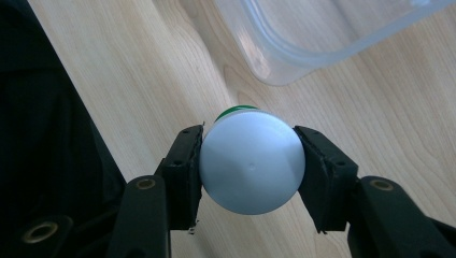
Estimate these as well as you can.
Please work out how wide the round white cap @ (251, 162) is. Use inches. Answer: 1.5
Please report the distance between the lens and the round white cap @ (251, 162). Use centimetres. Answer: 8.5
